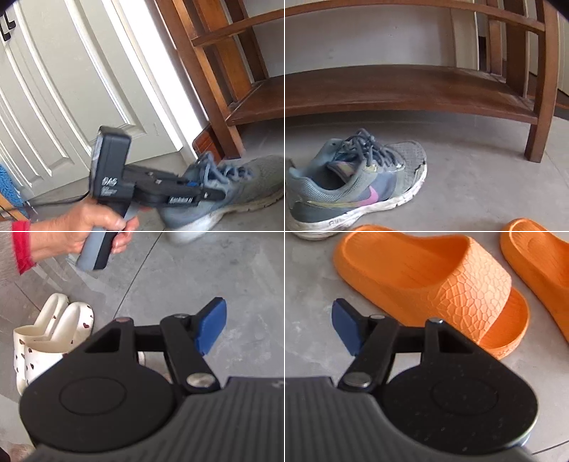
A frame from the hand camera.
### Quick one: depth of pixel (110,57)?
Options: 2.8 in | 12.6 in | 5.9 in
12.6 in

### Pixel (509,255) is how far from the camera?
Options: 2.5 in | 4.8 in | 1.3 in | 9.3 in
9.3 in

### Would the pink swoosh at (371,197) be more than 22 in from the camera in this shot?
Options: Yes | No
No

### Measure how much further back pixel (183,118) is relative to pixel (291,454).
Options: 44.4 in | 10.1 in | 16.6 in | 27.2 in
16.6 in

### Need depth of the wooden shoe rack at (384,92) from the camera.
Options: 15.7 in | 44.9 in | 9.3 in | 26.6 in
15.7 in

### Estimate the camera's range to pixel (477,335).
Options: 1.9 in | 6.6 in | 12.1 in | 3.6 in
6.6 in

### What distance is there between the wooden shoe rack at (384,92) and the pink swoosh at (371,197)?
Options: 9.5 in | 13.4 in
9.5 in

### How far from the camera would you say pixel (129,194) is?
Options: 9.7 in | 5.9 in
9.7 in

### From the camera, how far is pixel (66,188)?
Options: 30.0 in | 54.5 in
30.0 in

